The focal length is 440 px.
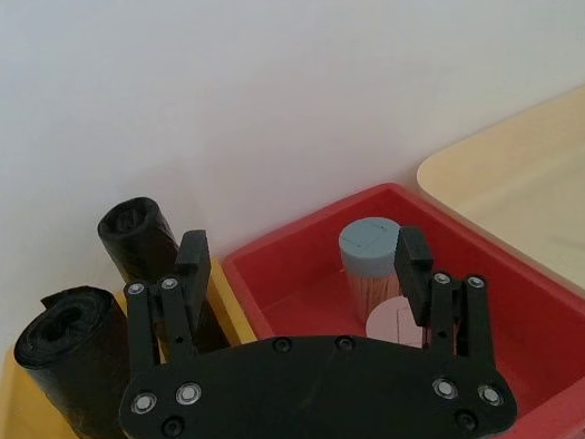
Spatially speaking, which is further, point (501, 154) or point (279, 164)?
point (501, 154)

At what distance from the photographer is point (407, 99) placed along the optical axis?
0.411m

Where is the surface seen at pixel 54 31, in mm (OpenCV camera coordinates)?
(-153, -120, 273)

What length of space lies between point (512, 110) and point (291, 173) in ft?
0.869

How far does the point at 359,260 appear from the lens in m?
0.336

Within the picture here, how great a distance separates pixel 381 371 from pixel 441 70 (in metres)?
0.370

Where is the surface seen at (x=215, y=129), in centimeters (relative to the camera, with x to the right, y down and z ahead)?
(-6.1, -7.2, 34.6)

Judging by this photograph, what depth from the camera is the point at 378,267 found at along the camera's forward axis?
33.4 centimetres

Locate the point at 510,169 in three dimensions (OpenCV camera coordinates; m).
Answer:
(0.247, -0.056, 0.493)

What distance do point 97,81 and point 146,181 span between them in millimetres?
82

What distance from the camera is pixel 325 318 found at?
15.73 inches

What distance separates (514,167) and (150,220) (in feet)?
1.336

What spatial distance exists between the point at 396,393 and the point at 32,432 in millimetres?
321

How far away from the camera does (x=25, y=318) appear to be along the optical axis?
362mm

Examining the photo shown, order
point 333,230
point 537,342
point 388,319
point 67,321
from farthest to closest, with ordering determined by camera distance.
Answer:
point 333,230, point 537,342, point 388,319, point 67,321

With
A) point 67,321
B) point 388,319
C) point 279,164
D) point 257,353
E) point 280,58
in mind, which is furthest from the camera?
point 279,164

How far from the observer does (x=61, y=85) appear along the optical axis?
289 millimetres

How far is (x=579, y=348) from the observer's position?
27.6 centimetres

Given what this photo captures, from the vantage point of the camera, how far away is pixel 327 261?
0.433 meters

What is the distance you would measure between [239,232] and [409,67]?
0.711 ft

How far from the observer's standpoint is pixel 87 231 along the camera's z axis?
0.344 m

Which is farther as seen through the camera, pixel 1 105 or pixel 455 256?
pixel 455 256

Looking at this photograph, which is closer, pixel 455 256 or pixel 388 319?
pixel 388 319
